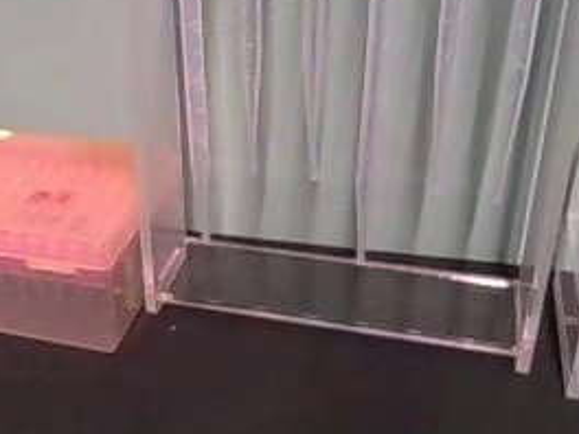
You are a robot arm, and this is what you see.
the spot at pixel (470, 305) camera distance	14.7 inches
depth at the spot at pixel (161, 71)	14.4 inches
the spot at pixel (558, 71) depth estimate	13.3 inches
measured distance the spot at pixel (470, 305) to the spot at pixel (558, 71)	4.0 inches
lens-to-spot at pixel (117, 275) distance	13.0 inches
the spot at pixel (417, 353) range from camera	13.7 inches
